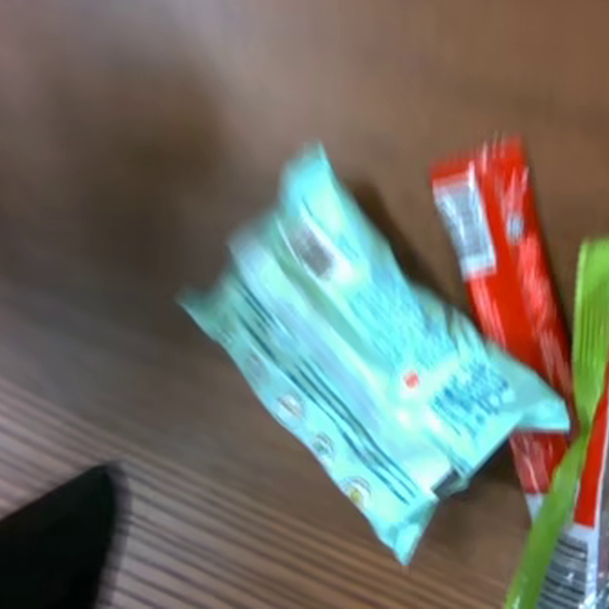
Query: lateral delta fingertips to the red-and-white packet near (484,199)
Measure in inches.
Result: Right: 1.4 inches.
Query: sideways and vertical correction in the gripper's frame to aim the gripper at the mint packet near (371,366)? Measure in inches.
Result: Left: 0.2 inches, down: 1.6 inches.
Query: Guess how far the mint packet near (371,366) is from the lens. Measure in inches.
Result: 8.0 inches.
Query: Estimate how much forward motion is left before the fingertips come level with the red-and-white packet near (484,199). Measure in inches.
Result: 5.3 inches.
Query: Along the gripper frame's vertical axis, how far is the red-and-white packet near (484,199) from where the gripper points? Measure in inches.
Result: Up: 0.3 inches.
